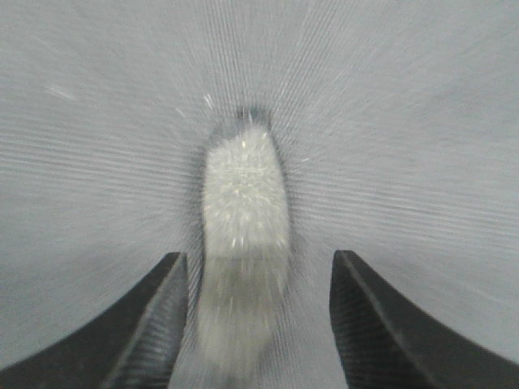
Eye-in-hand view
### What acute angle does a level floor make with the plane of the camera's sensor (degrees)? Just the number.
5

